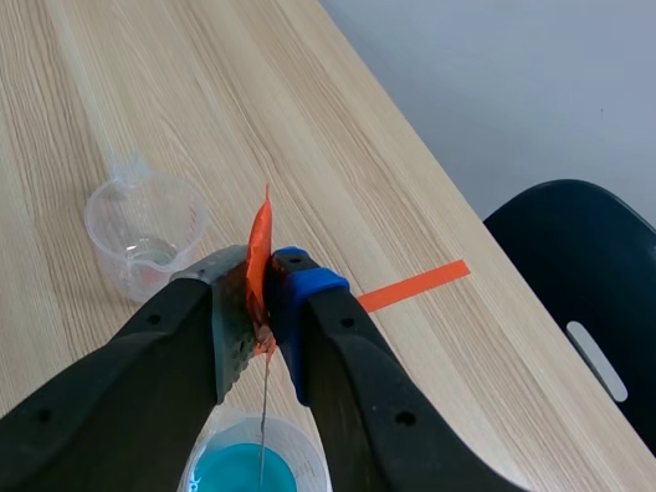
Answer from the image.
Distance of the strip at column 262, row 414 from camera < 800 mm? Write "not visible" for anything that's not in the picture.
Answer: yes
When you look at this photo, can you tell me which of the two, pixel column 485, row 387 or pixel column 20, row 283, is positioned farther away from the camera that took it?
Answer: pixel column 485, row 387
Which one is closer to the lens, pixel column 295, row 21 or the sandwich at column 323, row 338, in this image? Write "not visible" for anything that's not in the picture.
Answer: not visible
